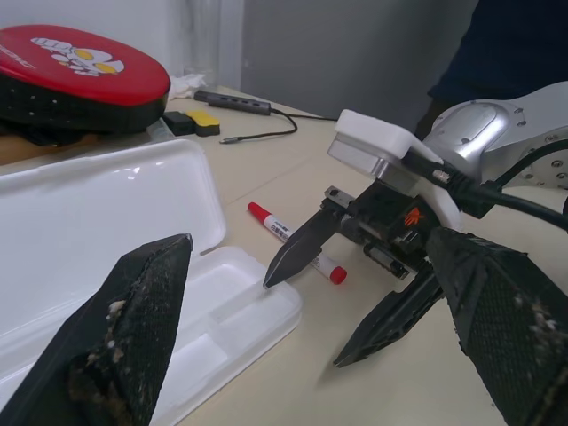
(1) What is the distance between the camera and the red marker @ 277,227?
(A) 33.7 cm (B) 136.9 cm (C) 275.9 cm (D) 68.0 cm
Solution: A
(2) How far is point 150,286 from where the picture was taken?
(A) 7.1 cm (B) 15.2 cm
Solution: A
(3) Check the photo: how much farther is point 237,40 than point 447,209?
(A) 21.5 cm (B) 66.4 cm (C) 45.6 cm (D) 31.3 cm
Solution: B
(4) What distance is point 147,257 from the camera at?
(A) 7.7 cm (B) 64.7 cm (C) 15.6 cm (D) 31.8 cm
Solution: A
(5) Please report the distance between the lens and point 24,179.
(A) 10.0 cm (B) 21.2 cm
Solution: B
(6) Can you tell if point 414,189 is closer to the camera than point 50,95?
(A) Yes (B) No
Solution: A
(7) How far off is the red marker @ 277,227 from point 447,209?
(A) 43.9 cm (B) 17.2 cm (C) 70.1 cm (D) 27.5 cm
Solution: B
